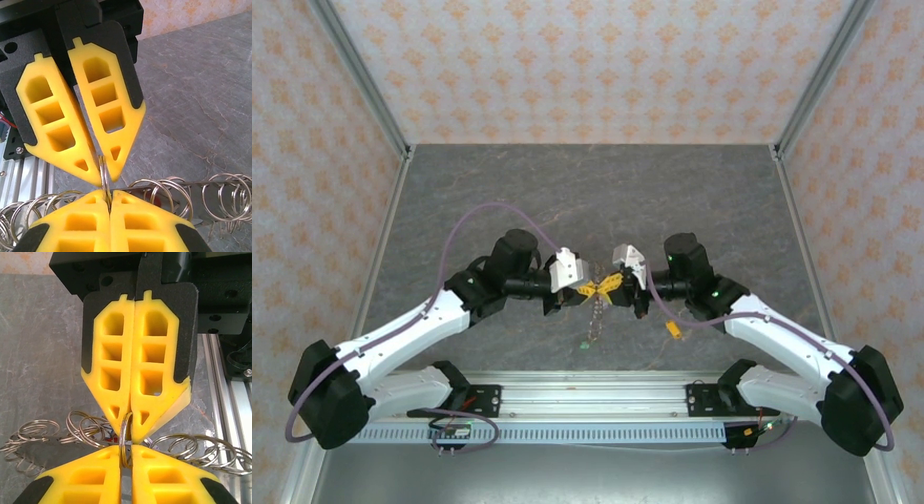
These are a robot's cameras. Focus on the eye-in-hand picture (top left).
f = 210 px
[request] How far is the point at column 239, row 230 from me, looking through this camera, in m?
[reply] 0.250 meters
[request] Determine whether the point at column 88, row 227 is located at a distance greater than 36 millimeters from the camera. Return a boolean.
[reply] true
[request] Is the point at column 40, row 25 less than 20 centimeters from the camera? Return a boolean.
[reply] true
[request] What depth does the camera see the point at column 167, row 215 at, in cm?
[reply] 7.1 centimeters
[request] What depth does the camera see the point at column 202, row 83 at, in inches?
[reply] 17.5 inches
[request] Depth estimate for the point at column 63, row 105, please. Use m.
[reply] 0.090 meters
